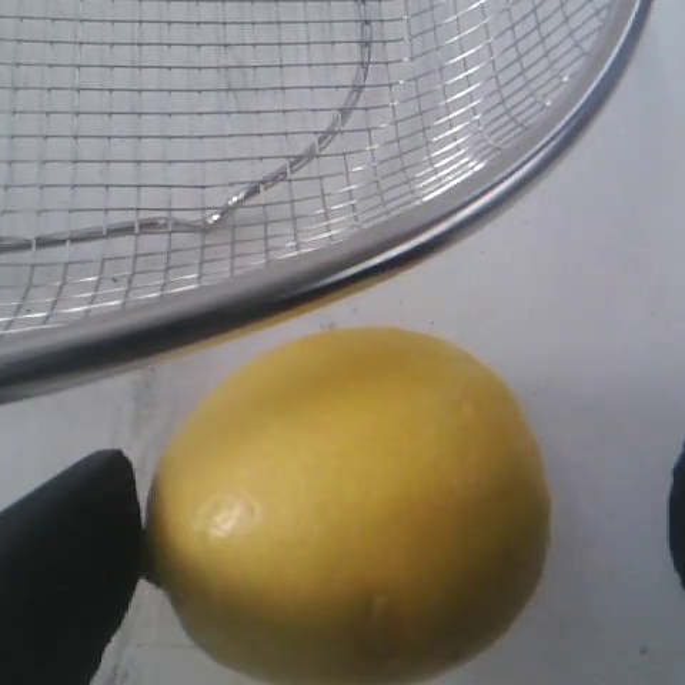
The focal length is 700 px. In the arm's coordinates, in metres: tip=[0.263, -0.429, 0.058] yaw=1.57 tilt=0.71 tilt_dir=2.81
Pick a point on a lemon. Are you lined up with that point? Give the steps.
Lemon: pixel (347, 524)
Where the gripper would land if lowered straight down: (407, 498)
Offset right in the image ≈ -0.015 m
Offset up in the image ≈ -0.004 m
Image right, in the arm's axes = (cos(yaw), sin(yaw)) = (cos(1.57), sin(1.57)) = (0.001, 1.000)
Image up, in the arm's axes = (-sin(yaw), cos(yaw)) = (-1.000, 0.001)
Move = offset right × image right + offset up × image up = -0.015 × (0.001, 1.000) + (-0.004) × (-1.000, 0.001) = (0.004, -0.015) m
Goal = tip + move = (0.263, -0.429) + (0.004, -0.015) = (0.267, -0.444) m
Length of the move = √(0.004² + (-0.015)²) = 0.016 m
Lined up (within 0.02 m)? 0.016 < 0.02, so yes
